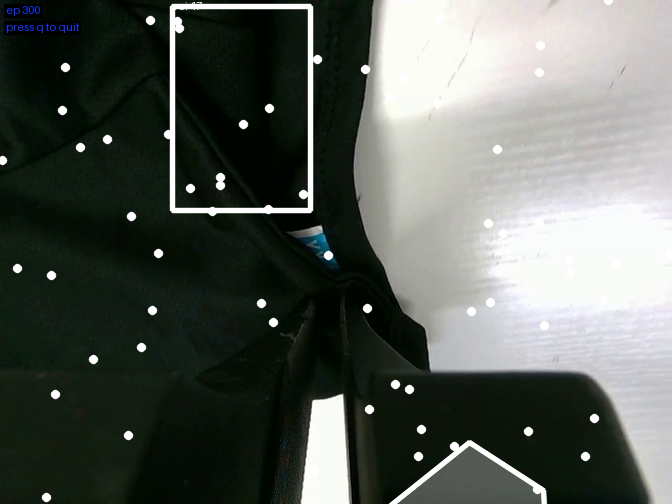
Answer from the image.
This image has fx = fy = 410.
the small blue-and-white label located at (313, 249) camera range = 143 mm
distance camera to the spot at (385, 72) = 119 mm
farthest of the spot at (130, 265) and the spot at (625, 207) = the spot at (130, 265)
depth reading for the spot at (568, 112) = 117 mm
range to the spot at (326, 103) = 122 mm
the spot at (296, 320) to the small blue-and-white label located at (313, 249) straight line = 34 mm
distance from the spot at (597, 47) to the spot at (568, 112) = 17 mm
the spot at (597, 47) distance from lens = 109 mm
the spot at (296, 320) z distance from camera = 115 mm
